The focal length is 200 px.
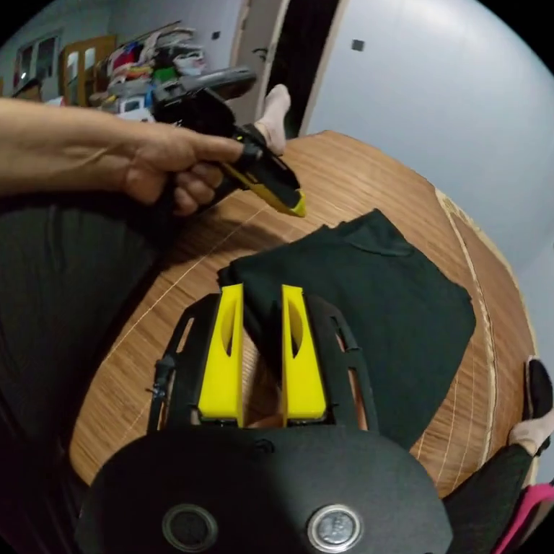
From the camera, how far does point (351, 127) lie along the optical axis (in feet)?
5.769

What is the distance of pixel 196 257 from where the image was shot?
12.52 inches

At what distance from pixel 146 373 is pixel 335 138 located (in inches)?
59.69

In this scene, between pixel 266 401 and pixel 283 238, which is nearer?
pixel 266 401

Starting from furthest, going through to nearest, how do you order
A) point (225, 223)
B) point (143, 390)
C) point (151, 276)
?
point (225, 223) → point (151, 276) → point (143, 390)

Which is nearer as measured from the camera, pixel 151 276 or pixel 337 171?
pixel 151 276

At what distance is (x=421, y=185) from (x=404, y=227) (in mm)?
878

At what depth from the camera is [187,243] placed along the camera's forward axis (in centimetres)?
33.1

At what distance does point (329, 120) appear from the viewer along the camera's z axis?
1.850 m

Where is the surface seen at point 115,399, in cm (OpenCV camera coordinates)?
(-19.8, 14.6, 16.7)

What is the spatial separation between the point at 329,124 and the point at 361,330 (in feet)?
8.075

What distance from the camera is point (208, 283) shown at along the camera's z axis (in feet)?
0.960

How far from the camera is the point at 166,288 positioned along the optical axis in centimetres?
27.2

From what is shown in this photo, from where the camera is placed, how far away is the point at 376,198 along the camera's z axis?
2.148ft

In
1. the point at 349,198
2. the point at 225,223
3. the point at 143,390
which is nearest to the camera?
the point at 143,390

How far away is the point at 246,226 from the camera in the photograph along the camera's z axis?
389 millimetres

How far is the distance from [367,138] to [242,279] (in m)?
2.300

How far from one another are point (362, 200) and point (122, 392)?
0.750m

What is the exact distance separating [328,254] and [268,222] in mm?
149

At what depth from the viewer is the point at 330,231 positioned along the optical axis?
14.81 inches

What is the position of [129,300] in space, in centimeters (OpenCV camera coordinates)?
(-21.6, 3.0, 24.5)

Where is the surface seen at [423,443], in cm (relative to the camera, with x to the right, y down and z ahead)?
(24.5, 25.9, 20.1)

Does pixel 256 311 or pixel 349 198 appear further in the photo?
pixel 349 198
